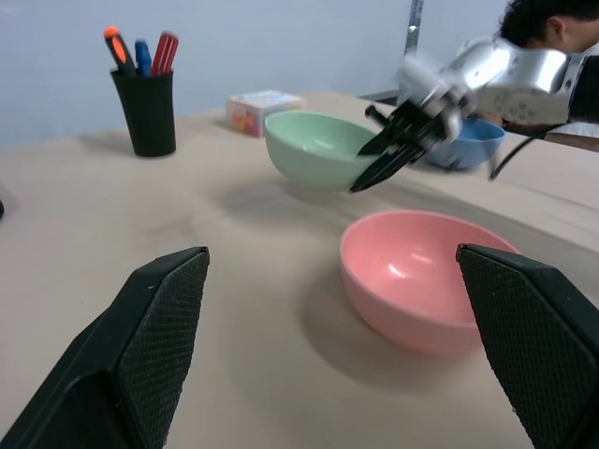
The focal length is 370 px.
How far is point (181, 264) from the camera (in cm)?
8.4
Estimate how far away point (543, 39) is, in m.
0.935
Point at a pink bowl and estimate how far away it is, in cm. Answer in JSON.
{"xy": [402, 275], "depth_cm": 32.5}
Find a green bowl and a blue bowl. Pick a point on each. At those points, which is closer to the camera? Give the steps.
Green bowl: at (323, 163), depth ≈ 35.6 cm
Blue bowl: at (481, 137), depth ≈ 56.9 cm
Depths: 35.6 < 56.9
Answer: green bowl
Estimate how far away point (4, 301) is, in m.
0.296
